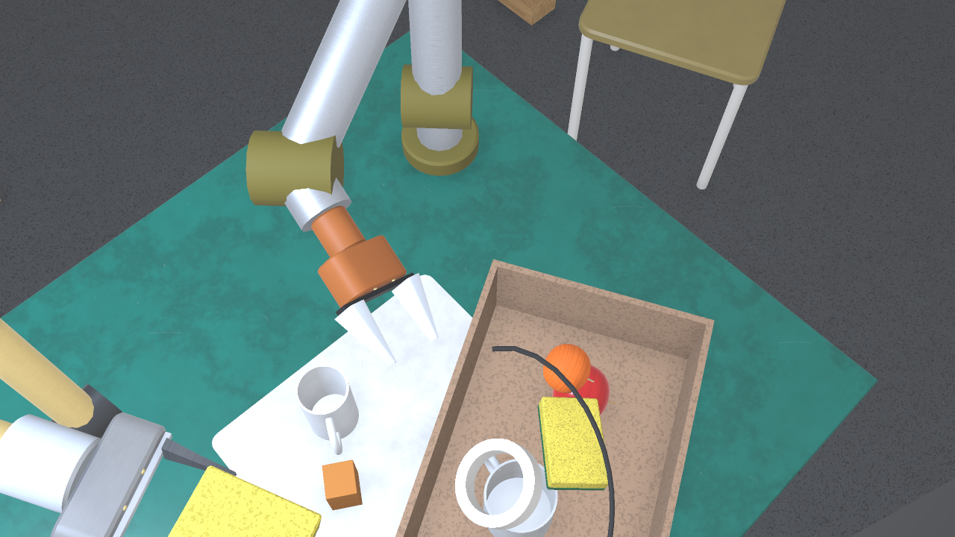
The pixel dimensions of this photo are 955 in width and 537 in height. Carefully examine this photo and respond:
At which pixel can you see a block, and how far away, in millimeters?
(342, 485), 1103 millimeters

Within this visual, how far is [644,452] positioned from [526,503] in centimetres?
23.3

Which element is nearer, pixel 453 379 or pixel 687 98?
pixel 453 379

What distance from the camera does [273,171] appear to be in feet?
3.455

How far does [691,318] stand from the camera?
3.755 ft

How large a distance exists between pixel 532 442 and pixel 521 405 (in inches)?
2.14

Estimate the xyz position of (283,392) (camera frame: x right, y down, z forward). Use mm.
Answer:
(-270, 172, 1224)

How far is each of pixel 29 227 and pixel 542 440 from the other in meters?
1.828

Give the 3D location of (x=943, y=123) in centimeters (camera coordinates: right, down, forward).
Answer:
(133.1, -41.5, 252.0)

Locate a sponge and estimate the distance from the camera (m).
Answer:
(571, 444), 1.075 m

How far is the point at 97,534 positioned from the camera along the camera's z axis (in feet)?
2.441

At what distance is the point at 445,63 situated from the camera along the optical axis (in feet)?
4.053

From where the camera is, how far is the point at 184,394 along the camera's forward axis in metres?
1.223

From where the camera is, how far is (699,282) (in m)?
1.306

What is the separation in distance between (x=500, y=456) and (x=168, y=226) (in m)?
0.620

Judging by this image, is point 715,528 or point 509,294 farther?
point 509,294

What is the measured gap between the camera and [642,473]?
116.6cm

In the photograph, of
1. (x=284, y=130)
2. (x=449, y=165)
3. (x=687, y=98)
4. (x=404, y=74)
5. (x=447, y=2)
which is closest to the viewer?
(x=284, y=130)

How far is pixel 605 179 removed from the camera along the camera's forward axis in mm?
1393
